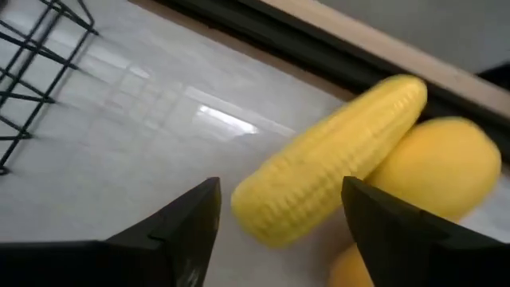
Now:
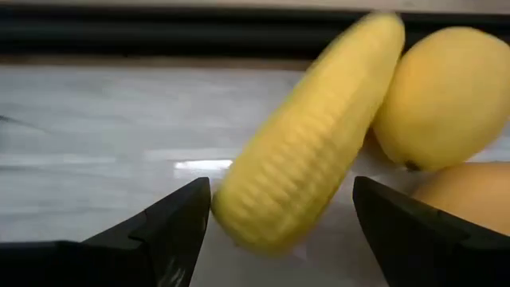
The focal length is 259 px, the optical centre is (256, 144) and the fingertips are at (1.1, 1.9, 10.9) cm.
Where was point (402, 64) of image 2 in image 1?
[409, 137]
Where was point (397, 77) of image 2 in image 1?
[400, 145]
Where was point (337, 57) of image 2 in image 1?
[366, 103]
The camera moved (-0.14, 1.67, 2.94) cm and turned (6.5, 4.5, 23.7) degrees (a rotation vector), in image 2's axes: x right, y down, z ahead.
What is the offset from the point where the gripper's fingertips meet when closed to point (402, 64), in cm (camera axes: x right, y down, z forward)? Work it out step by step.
Same point in image 1: (409, 137)
Lens distortion: small
Without the rotation = (409, 137) rotated by (-6.5, -4.5, -23.7) degrees = (373, 111)
Parallax in y = 111 - 64 = 47 px
Pixels from centre = 111 - 144 = -33 px
Depth = (focal length * move down - pixels from centre * move ahead) / parallax = (259 * 1.67 - (-33) * 2.94) / 47 = (432.53 - (-97.02)) / 47 = 529.55 / 47 = 11.3 cm
Right of the camera = (x - centre x) * depth / focal length = (402 - 256) * 11.3 / 259 = 6.4 cm
Down from the camera = (y - centre y) * depth / focal length = (64 - 144) * 11.3 / 259 = -3.5 cm
From the fingertips = (right, down, depth) - fingertips = (6.4, -3.5, 11.3) - (1.1, 1.9, 10.9) = (5.3, -5.4, 0.4) cm
Would closing now pinch that exact spot? no
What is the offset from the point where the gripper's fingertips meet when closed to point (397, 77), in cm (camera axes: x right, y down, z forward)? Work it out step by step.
Same point in image 1: (400, 145)
Lens distortion: small
Without the rotation = (400, 145) rotated by (-6.5, -4.5, -23.7) degrees = (369, 121)
Parallax in y = 121 - 77 = 44 px
Pixels from centre = 121 - 144 = -23 px
Depth = (focal length * move down - pixels from centre * move ahead) / parallax = (259 * 1.67 - (-23) * 2.94) / 44 = (432.53 - (-67.62)) / 44 = 500.15 / 44 = 11.4 cm
Right of the camera = (x - centre x) * depth / focal length = (397 - 256) * 11.4 / 259 = 6.2 cm
Down from the camera = (y - centre y) * depth / focal length = (77 - 144) * 11.4 / 259 = -2.9 cm
From the fingertips = (right, down, depth) - fingertips = (6.2, -2.9, 11.4) - (1.1, 1.9, 10.9) = (5.1, -4.8, 0.5) cm
Would closing now pinch that exact spot? no
